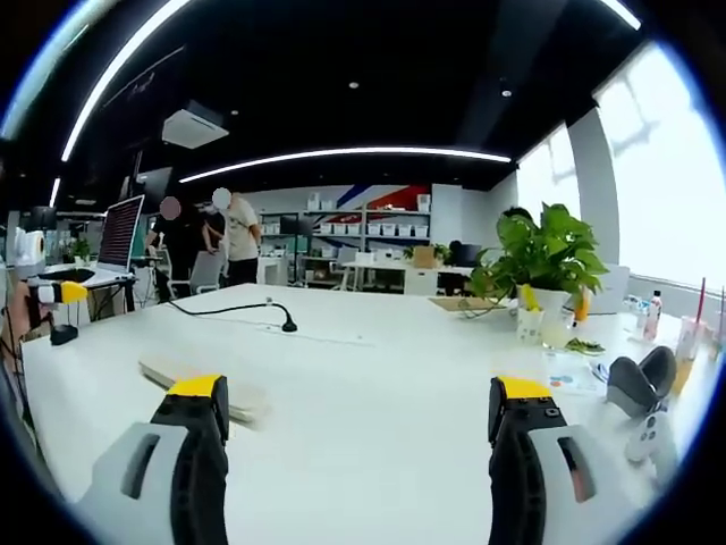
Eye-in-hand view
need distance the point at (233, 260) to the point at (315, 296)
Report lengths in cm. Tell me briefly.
161 centimeters or so.

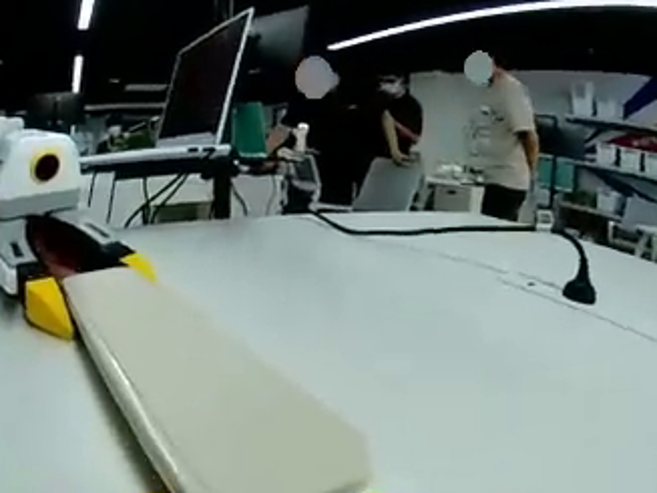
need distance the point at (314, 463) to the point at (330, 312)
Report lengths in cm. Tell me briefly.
19 centimeters or so.

